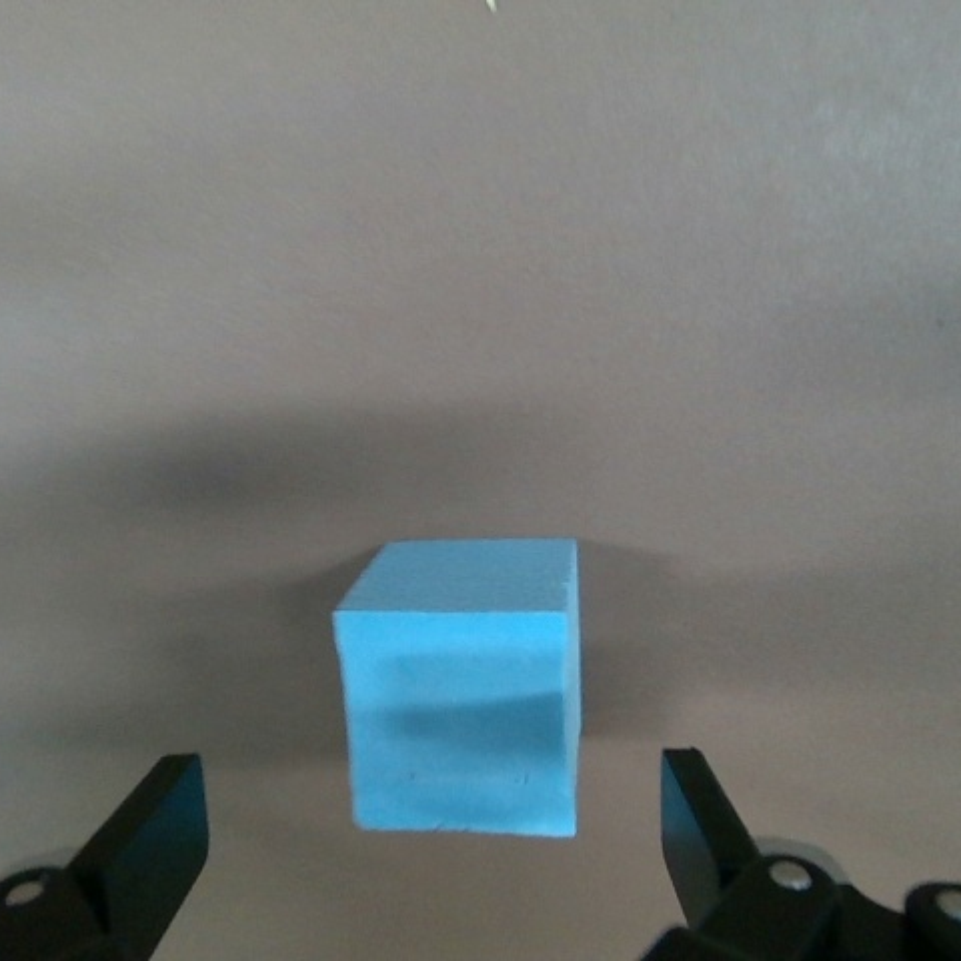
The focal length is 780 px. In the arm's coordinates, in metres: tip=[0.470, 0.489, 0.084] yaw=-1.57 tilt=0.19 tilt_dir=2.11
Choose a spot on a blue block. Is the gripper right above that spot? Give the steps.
Blue block: pixel (461, 689)
Where the gripper would land: (447, 732)
Offset right in the image ≈ 0.004 m
Offset up in the image ≈ 0.011 m
Image right, in the arm's axes = (cos(yaw), sin(yaw)) = (cos(-1.57), sin(-1.57)) = (0.001, -1.000)
Image up, in the arm's axes = (-sin(yaw), cos(yaw)) = (1.000, 0.001)
Move = offset right × image right + offset up × image up = 0.004 × (0.001, -1.000) + 0.011 × (1.000, 0.001) = (0.011, -0.004) m
New position = tip + move = (0.470, 0.489) + (0.011, -0.004) = (0.481, 0.485) m
Distance to move = √(0.011² + (-0.004)²) = 0.012 m
Lined up (within 0.02 m)? 0.012 < 0.02, so yes
